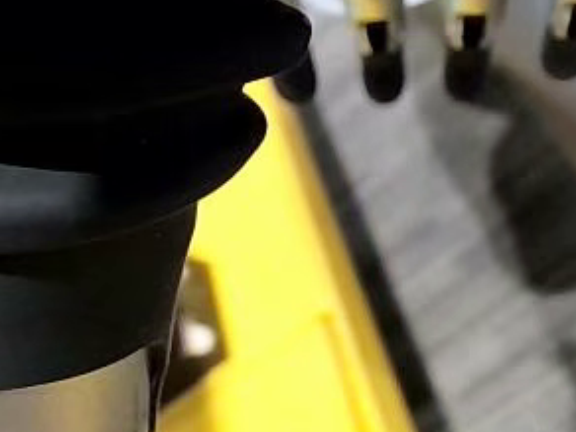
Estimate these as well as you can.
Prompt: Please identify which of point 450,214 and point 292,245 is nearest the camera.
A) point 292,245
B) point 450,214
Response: A

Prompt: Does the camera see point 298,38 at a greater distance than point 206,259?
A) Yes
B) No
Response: B

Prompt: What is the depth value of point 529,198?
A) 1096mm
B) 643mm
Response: B

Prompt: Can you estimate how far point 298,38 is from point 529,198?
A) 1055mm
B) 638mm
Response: B

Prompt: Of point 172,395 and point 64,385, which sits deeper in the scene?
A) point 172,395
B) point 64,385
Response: A

